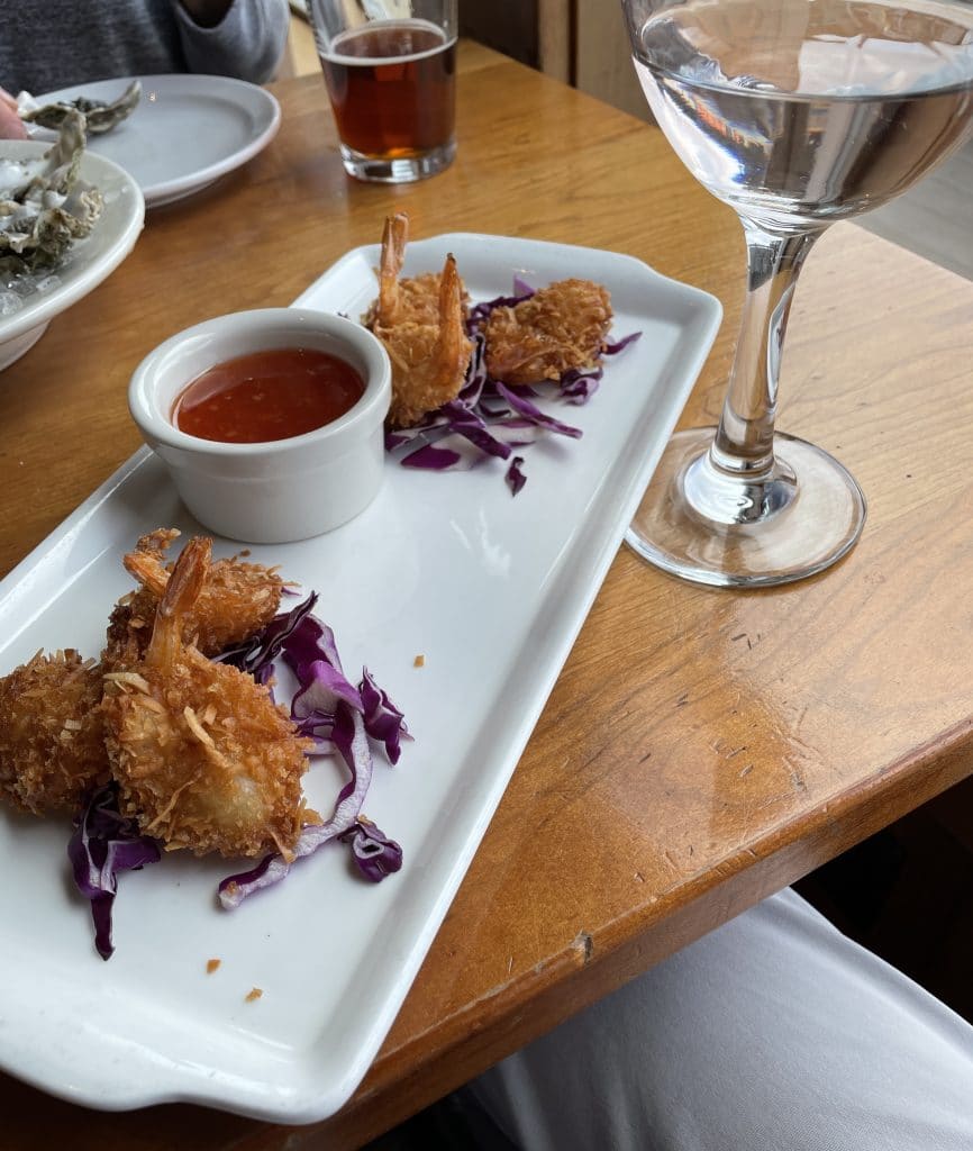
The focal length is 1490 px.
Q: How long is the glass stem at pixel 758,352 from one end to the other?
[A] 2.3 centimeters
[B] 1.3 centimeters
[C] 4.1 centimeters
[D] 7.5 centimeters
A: D
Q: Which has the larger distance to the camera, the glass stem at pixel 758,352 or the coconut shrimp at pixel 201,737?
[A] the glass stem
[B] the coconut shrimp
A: A
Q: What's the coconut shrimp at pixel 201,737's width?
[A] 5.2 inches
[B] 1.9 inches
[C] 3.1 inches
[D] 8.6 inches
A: B
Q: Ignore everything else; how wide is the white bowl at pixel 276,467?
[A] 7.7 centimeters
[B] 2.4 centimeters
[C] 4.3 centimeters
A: A
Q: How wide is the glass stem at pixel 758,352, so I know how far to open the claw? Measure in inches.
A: 0.5 inches
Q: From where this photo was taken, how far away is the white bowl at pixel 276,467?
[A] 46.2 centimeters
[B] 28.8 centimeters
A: A
